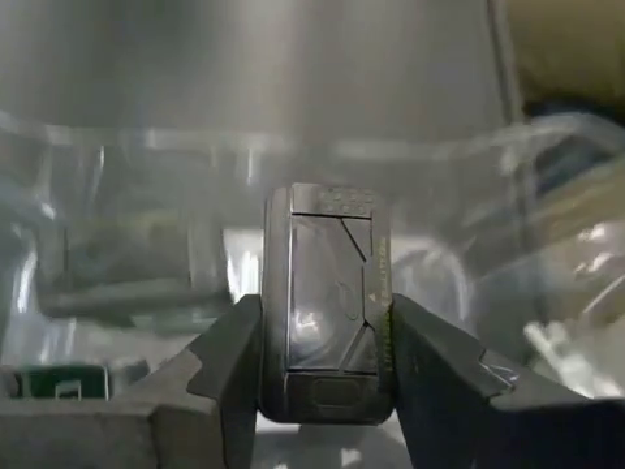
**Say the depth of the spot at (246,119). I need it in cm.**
Depth: 24.2 cm.

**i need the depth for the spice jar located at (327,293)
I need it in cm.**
About 9.3 cm from the camera.

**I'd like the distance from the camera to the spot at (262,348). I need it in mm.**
90 mm, roughly.

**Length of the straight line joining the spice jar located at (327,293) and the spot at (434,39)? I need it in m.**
That's roughly 0.242 m.

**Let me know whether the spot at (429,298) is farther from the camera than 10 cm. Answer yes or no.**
yes

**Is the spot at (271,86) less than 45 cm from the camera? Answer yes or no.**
yes

